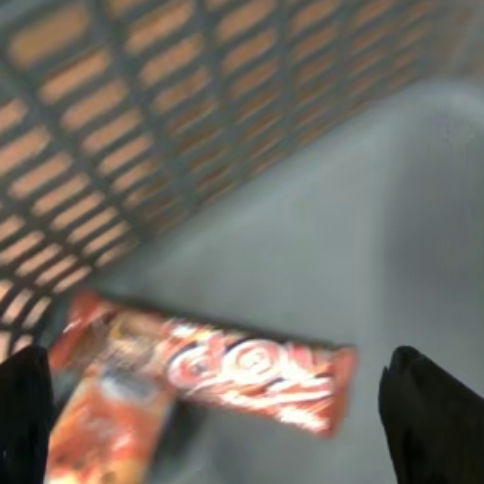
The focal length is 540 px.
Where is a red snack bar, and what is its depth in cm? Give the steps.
Pixel: (283, 381)
Opposite edges: (64, 334), (346, 393)
Size in the image = √((346 − 64)² + (393 − 334)²) = 288 px
Real size ≈ 17.2 cm
Depth = focal length × real size / size in the image = 540 × 17.2 / 288 = 32.2 cm
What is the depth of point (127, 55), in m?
0.20
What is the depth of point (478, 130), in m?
0.37
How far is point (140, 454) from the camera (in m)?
0.28
